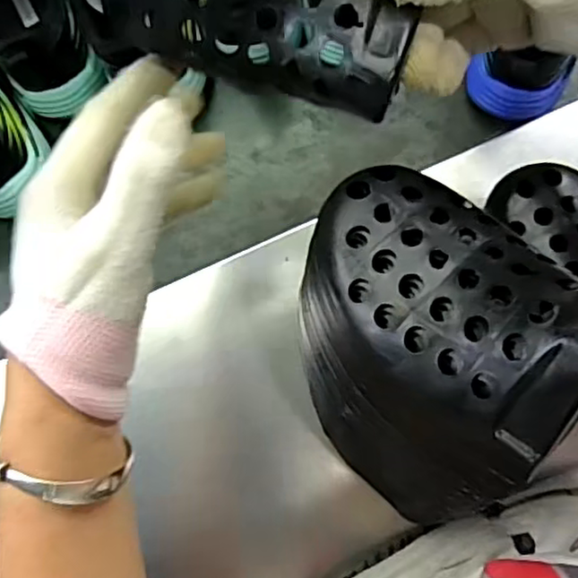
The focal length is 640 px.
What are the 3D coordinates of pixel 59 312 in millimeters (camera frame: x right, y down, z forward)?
(-85, 8, 240)

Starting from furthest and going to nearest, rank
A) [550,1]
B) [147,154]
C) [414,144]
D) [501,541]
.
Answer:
[414,144]
[501,541]
[147,154]
[550,1]

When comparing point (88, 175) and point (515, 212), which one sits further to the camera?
point (515, 212)

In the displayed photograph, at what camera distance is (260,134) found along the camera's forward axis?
465 millimetres

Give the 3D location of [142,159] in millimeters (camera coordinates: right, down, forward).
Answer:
(-56, -50, 242)

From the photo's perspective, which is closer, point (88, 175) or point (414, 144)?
point (88, 175)

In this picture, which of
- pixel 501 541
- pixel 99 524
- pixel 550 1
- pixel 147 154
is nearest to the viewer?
pixel 550 1

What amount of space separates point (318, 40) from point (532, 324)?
0.127 m

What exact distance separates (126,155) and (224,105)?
241 mm

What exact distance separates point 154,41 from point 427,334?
0.546ft

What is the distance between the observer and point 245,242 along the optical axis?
0.458 metres

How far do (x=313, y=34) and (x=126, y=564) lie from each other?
23.4 cm

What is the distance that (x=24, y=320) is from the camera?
0.802ft

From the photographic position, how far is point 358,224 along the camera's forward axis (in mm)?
249

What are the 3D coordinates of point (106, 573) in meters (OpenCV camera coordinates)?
(-0.076, 0.118, 0.273)

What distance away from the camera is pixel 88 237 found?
24.0 cm

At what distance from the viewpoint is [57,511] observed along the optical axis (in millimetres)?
254

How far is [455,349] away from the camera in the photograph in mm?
224

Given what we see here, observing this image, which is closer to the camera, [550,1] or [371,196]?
[550,1]

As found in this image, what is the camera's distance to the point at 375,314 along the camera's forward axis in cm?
24.1

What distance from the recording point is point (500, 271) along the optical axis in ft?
0.739

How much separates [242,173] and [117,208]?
0.748ft

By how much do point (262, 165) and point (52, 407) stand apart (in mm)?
264
